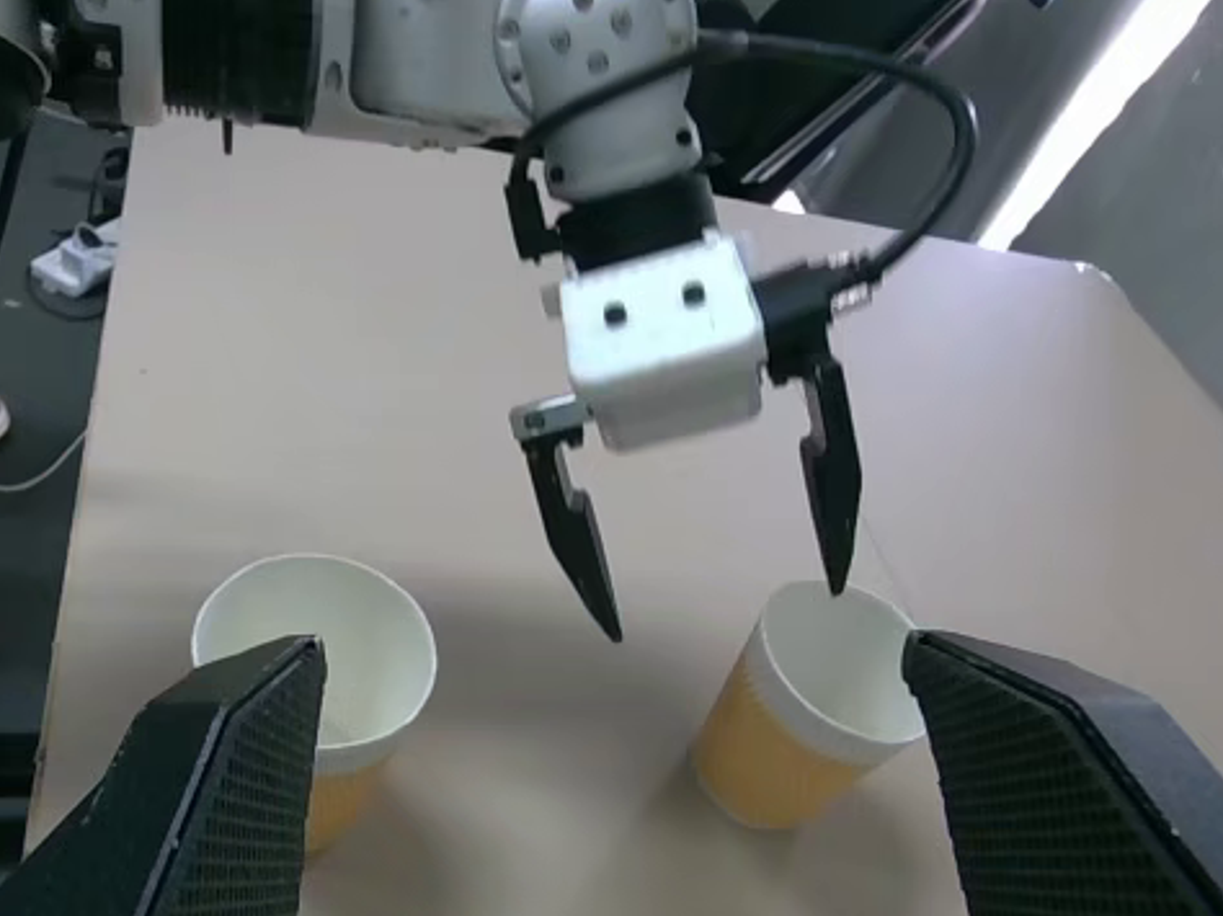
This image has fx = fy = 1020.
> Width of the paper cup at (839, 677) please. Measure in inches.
2.4 inches
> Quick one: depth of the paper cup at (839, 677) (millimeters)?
393 millimeters
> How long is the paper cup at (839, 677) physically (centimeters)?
10.2 centimeters
